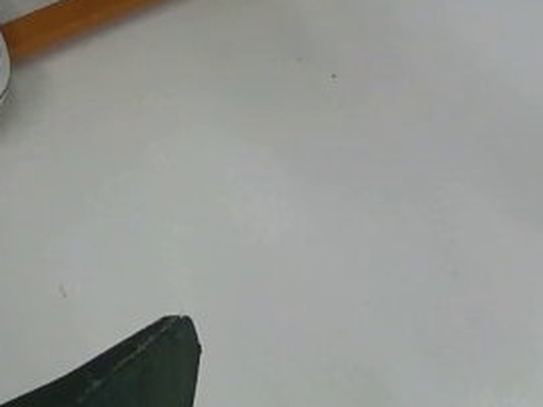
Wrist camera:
**Question:** Tell me the distance between pixel (98, 378) and pixel (310, 222). In centimeters, please. Leave out the unit.
**Answer:** 31.6

**Question:** Tell me the distance from the camera to pixel (336, 118). In centimeters, please. Leave out the unit.
**Answer:** 46.2

**Question:** pixel (126, 72) further than 27 cm from cam
(Y/N)
**Answer:** Y

